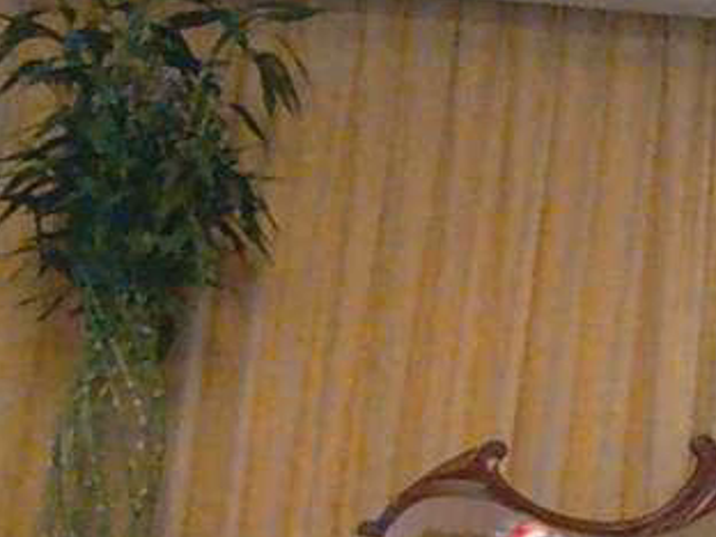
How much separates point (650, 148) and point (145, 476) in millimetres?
1885

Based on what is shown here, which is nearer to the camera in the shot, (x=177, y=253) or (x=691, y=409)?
(x=177, y=253)

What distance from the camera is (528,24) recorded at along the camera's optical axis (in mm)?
3086

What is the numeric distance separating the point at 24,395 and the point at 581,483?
1893 mm

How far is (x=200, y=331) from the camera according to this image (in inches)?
121.14

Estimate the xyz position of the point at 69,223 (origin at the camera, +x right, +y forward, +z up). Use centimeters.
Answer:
(-72.2, 236.0, 10.6)

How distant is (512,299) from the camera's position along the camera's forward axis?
9.677 ft

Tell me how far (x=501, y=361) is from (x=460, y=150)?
716mm

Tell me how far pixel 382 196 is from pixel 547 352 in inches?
29.74

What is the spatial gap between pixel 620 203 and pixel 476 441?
0.92 meters

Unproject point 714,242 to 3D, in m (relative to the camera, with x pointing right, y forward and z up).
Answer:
(1.160, 2.879, 0.086)

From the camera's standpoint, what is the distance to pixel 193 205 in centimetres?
242.7

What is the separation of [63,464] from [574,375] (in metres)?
1.57

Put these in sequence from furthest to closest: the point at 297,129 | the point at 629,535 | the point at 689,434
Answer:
the point at 297,129, the point at 689,434, the point at 629,535

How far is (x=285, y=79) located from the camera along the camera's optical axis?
2.67 meters

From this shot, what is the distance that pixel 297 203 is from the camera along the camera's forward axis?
10.170 feet

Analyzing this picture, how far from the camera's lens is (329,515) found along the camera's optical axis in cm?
293.9

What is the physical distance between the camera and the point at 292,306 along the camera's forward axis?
3.05 metres

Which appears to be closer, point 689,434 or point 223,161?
point 223,161

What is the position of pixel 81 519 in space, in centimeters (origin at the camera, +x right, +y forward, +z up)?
(-75.5, 246.3, -69.0)

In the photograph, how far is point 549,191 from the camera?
9.799 feet

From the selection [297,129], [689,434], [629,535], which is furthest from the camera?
[297,129]

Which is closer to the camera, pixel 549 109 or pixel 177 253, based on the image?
pixel 177 253
